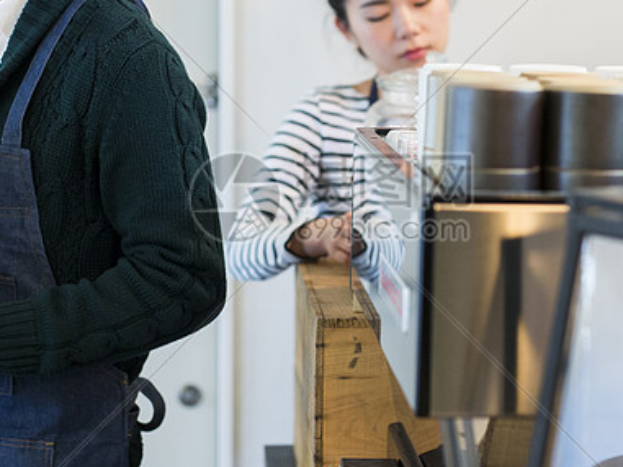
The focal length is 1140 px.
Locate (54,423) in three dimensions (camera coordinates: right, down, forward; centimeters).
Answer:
(-29, 22, 132)

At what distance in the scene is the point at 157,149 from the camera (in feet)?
4.18

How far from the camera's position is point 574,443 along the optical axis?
2.06 ft

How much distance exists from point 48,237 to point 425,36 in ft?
2.83

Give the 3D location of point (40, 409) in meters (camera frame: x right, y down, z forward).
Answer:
(-0.31, 0.20, 1.32)

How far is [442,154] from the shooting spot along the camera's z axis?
30.1 inches

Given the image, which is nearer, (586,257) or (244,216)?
(586,257)

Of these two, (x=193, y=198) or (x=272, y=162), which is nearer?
(x=193, y=198)

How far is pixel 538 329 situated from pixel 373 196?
11.4 inches

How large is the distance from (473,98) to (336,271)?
0.95 metres

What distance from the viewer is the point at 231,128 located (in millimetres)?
2361

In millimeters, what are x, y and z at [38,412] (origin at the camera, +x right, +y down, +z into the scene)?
(-314, 205, 1321)

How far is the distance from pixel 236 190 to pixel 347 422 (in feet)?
3.61

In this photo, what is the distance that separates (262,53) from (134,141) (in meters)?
1.11

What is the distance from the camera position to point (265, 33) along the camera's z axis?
234cm

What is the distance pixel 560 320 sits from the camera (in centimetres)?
63

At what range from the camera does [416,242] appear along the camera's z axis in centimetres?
72

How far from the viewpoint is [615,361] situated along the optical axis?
64 centimetres

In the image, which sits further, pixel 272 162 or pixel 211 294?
pixel 272 162

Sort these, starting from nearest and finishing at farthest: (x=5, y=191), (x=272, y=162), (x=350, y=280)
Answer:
(x=5, y=191) → (x=350, y=280) → (x=272, y=162)

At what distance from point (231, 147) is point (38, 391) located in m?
1.11

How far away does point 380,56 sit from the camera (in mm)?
1967

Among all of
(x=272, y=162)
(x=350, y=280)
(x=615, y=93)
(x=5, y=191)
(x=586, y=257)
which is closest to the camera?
(x=586, y=257)
